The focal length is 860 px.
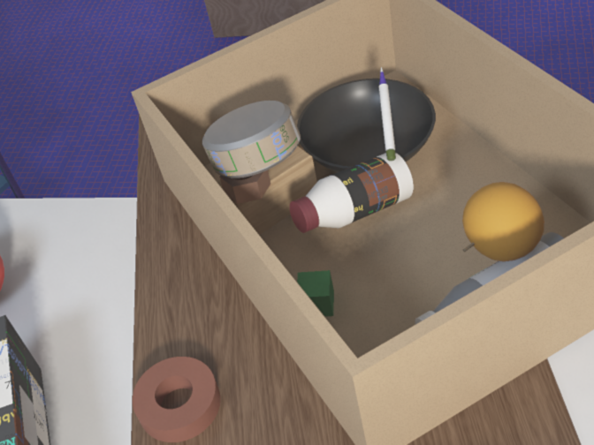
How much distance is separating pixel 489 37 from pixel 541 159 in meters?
0.121

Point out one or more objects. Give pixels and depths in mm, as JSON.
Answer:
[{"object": "bowl", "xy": [358, 123], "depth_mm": 914}, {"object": "bottle", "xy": [353, 194], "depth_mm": 754}, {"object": "can", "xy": [251, 139], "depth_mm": 737}]

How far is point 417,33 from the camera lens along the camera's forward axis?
0.889 m

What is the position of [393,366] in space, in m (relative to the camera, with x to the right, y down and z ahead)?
(0.065, 0.097, 0.581)

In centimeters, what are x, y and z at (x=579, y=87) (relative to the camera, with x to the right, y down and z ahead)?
(66.7, -31.9, 206.3)

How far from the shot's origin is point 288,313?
653mm

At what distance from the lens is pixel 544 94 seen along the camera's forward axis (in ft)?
2.437

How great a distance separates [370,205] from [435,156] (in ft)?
0.440

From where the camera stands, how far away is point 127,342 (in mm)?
771

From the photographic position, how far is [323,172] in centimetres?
87.7

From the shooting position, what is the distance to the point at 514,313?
62.1 cm

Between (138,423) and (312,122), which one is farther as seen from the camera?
(312,122)

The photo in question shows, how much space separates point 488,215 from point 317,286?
6.20 inches

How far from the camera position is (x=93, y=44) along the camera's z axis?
2.561 metres

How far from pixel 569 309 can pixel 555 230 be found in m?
0.131

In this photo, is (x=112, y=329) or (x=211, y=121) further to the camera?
(x=211, y=121)

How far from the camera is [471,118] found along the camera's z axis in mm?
875
